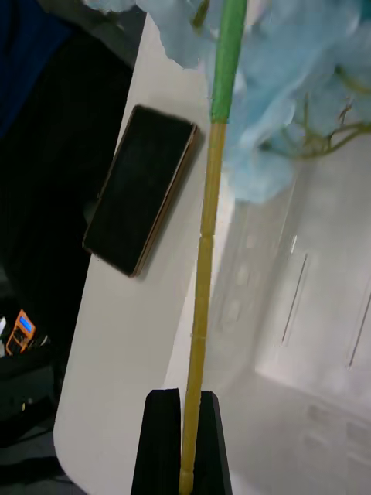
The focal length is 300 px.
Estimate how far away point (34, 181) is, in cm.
54.9
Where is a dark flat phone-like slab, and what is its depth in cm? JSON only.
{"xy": [139, 201], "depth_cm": 30.7}
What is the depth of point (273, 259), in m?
0.247
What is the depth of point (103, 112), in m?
0.521
